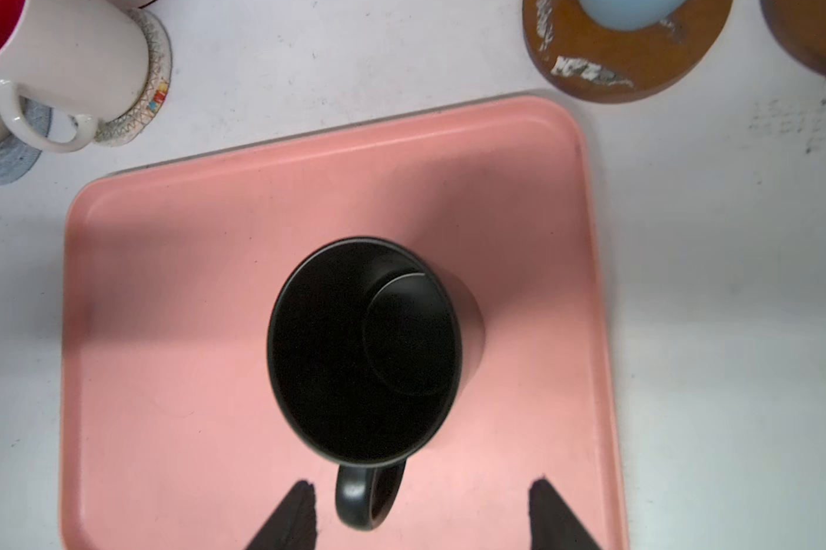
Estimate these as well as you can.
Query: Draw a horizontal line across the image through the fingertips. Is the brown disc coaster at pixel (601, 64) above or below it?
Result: Above
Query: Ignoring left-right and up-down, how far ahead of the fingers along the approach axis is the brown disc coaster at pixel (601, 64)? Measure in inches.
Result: 7.3 in
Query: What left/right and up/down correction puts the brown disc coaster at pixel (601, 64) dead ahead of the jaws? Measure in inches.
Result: 3.9 in to the right, then 3.4 in up
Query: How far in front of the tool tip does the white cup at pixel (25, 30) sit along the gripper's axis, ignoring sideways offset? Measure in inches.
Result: 7.9 in
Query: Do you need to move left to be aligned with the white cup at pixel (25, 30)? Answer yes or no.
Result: Yes
